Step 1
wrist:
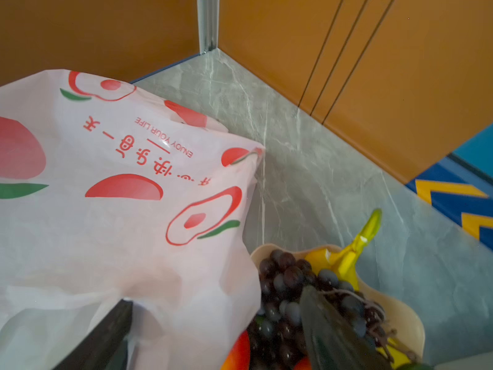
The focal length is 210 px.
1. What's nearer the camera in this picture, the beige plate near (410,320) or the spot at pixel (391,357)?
the spot at pixel (391,357)
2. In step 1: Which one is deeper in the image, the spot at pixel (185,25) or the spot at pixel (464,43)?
the spot at pixel (185,25)
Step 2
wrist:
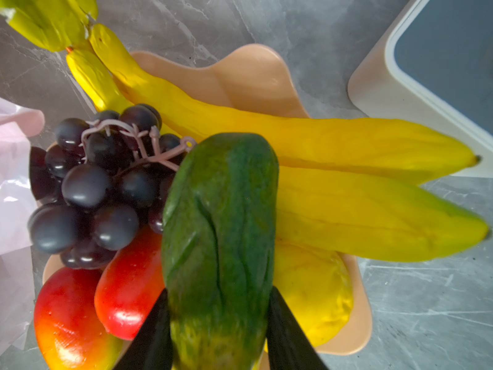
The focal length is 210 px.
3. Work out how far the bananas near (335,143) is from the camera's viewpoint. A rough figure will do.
4 inches
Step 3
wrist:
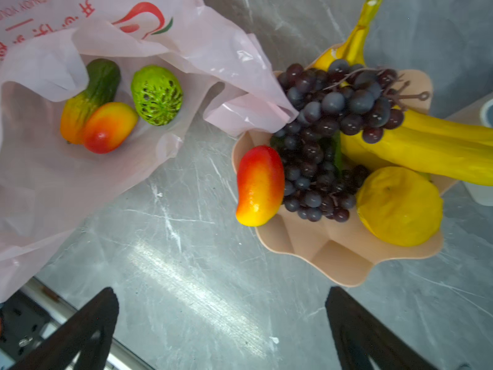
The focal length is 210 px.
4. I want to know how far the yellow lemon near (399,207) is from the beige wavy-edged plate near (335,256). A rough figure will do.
3 inches
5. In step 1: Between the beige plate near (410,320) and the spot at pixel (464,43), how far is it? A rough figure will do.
13 inches
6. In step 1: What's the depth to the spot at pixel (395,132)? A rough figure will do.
17 inches
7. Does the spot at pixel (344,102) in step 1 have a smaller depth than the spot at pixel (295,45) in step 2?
no
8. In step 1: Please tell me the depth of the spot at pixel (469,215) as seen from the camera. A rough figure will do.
16 inches
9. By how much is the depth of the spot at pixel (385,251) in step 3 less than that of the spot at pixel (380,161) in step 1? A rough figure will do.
9 inches
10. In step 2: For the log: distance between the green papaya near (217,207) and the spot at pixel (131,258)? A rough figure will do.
3 inches
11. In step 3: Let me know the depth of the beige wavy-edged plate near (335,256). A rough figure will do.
10 inches
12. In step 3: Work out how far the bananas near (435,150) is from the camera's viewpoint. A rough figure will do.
8 inches
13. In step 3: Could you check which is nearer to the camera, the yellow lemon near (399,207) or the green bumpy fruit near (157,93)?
the yellow lemon
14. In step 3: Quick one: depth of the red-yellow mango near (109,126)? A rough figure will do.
10 inches
